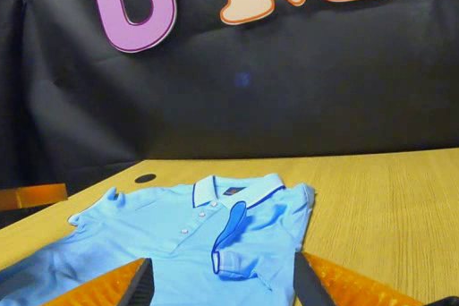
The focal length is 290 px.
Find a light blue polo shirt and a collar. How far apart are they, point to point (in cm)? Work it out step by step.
Light blue polo shirt: at (215, 229), depth ≈ 38.5 cm
Collar: at (259, 186), depth ≈ 49.7 cm
Gap in the image plane ≈ 9.0 cm
Depth gap = 49.7 - 38.5 = 11.2 cm
Distance = sqrt(gap in the image plane^2 + depth gap^2) = sqrt(9.0^2 + 11.2^2) = 14.4 cm
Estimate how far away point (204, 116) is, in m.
0.693
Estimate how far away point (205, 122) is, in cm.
69.7
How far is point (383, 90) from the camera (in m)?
0.499
